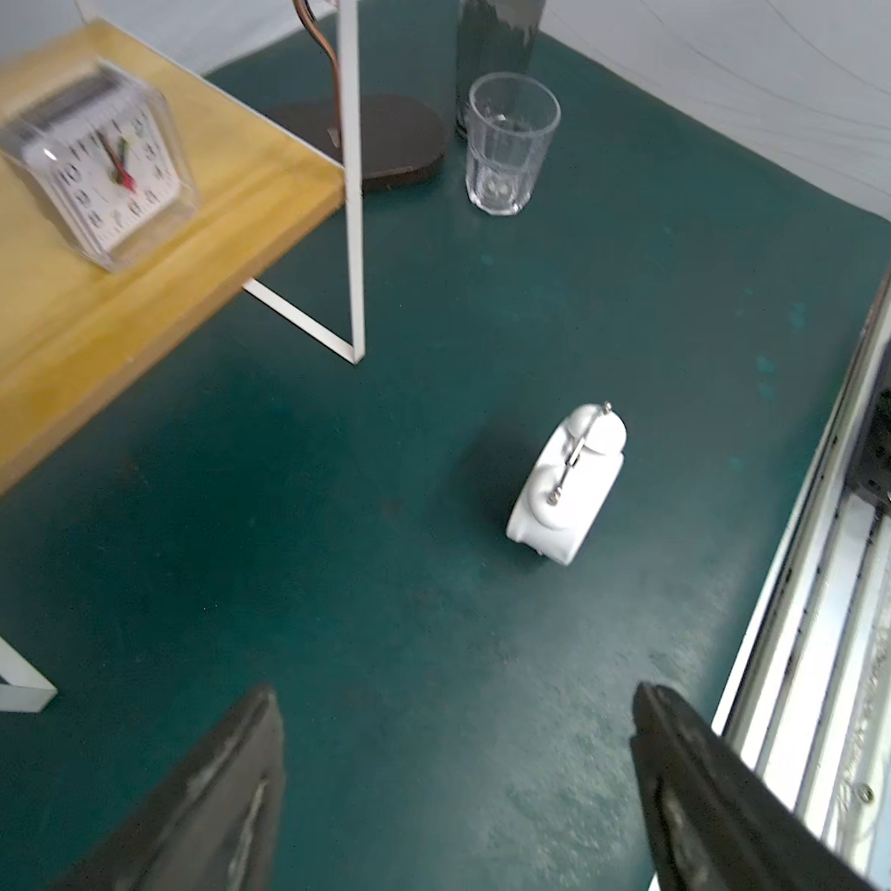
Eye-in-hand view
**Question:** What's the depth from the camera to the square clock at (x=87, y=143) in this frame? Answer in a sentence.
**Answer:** The square clock at (x=87, y=143) has a depth from the camera of 19.5 cm.

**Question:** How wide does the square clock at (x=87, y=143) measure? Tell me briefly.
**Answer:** The square clock at (x=87, y=143) is approximately 6.3 cm in width.

